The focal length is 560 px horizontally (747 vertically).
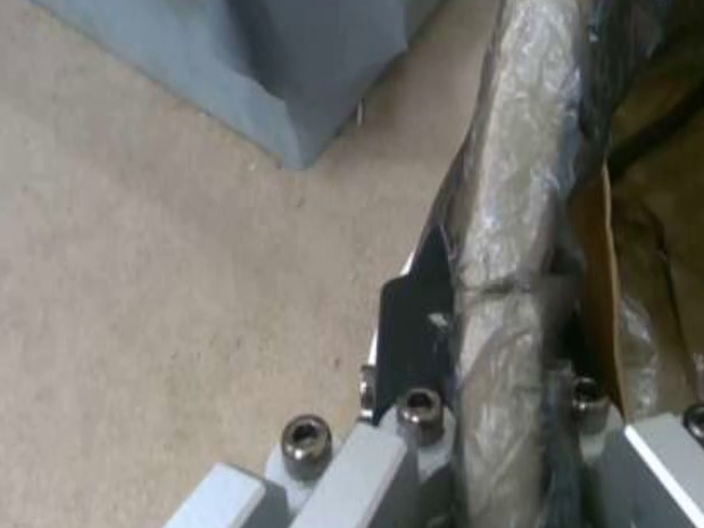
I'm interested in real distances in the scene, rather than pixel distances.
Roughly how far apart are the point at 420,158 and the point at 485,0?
210mm

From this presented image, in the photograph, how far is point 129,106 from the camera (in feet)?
2.324

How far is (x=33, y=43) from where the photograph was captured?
81.1cm

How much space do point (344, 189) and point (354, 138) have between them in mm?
55

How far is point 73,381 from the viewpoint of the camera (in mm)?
535

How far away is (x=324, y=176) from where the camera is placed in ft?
1.945

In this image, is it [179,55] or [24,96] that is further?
[24,96]

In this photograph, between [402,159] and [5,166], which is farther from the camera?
[5,166]

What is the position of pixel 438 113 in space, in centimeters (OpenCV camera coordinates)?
(9.6, -12.3, 60.3)

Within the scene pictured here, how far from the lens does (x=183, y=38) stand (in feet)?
1.918

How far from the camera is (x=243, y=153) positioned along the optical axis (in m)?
0.632

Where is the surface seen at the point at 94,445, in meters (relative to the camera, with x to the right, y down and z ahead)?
(-0.222, 0.119, 0.499)

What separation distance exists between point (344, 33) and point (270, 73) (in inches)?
2.58

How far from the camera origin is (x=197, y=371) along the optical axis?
51.3 centimetres

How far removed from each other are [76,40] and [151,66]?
0.179 meters

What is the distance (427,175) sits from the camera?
56.6cm

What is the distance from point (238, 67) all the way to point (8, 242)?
0.363 meters

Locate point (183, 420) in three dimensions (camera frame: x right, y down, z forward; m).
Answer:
(-0.144, 0.102, 0.493)

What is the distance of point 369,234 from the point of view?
1.794 ft

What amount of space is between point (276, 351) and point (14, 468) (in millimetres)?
240

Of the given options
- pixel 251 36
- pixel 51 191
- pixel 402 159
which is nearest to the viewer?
pixel 251 36

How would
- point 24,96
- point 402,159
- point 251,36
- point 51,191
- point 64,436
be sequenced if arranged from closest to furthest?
1. point 251,36
2. point 64,436
3. point 402,159
4. point 51,191
5. point 24,96

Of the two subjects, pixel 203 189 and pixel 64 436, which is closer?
pixel 64 436
